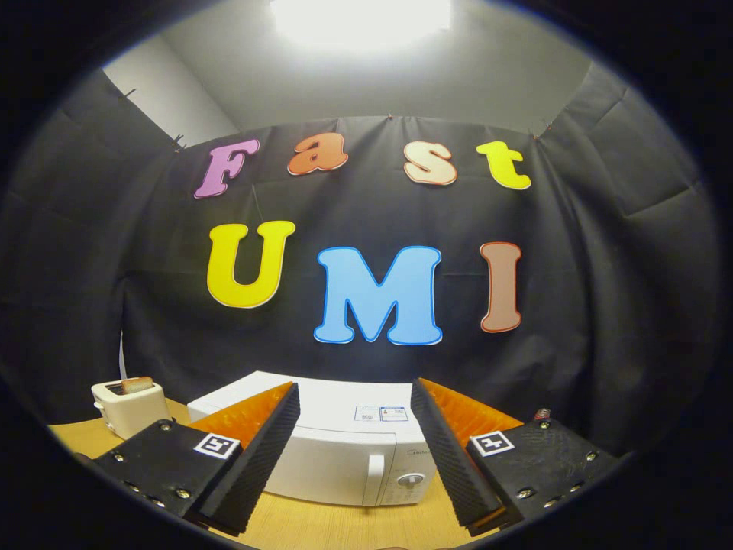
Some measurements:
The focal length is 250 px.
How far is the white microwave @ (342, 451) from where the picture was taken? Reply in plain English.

The white microwave @ (342, 451) lies at roughly 0.242 m from the camera.

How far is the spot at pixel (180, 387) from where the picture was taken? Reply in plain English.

The spot at pixel (180, 387) lies at roughly 0.568 m from the camera.

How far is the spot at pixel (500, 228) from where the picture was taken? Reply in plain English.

The spot at pixel (500, 228) lies at roughly 0.684 m from the camera.

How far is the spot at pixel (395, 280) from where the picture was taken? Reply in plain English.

The spot at pixel (395, 280) lies at roughly 0.645 m from the camera.

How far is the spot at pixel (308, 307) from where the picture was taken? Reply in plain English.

The spot at pixel (308, 307) lies at roughly 0.637 m from the camera.

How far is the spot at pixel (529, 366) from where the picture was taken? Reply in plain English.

The spot at pixel (529, 366) lies at roughly 0.577 m from the camera.

